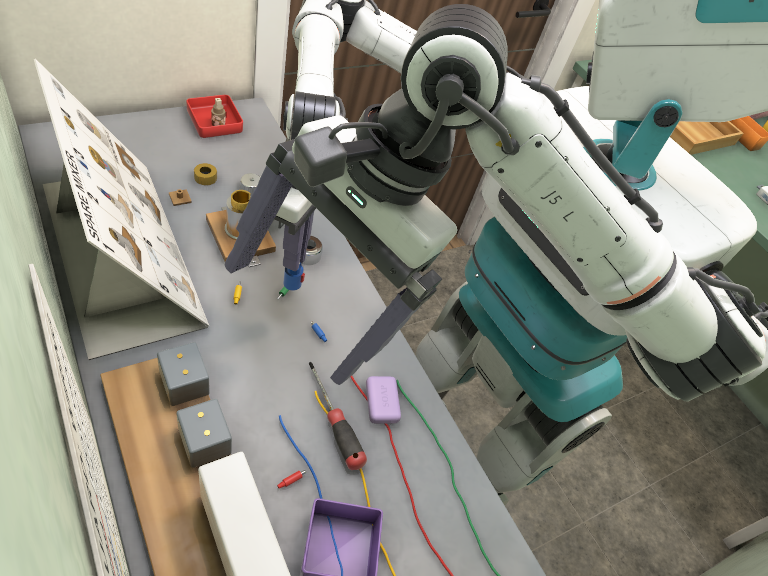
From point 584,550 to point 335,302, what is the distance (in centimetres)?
122.7

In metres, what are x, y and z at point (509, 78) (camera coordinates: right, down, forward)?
(0.080, -0.133, 0.389)

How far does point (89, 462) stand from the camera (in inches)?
21.79

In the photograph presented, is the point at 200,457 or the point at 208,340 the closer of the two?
the point at 200,457

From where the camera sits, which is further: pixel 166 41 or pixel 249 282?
pixel 166 41

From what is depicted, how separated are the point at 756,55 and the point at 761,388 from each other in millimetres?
1973

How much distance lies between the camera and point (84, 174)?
0.904m

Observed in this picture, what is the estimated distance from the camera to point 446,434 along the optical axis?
101.3 centimetres

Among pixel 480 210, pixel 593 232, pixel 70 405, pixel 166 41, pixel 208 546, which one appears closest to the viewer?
pixel 593 232

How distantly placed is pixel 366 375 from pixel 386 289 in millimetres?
1261

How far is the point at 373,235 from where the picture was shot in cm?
43.5

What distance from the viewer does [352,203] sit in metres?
0.433

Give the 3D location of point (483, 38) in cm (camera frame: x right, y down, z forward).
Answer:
(5.6, -14.1, 34.5)

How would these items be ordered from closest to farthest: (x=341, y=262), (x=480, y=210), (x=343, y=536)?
(x=343, y=536)
(x=341, y=262)
(x=480, y=210)

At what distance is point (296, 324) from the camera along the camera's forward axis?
3.580 feet

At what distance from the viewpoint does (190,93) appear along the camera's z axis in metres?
1.418

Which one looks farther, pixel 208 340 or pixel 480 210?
pixel 480 210

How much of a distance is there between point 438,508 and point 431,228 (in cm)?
63.3

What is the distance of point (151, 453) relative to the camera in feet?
2.884

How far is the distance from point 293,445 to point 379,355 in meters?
0.229

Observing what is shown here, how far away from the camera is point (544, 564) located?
1770 millimetres

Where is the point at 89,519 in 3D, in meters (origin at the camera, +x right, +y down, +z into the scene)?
(-0.205, 0.161, 0.425)

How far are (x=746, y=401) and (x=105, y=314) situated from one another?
2255 millimetres
